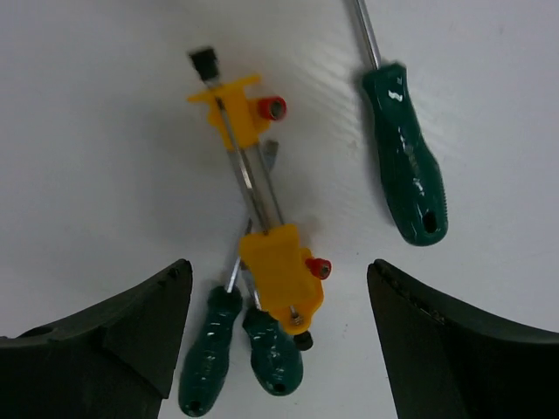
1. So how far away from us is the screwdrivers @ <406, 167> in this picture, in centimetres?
17.1 cm
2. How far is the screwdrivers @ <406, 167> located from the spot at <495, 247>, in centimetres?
9.9 cm
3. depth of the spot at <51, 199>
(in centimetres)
19.8 cm
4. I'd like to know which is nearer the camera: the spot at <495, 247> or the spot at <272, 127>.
the spot at <272, 127>
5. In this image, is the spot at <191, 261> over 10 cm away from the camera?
yes
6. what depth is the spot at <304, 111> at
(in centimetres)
18.1 cm
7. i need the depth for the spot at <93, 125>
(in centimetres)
18.2 cm
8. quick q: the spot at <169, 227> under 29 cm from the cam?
yes
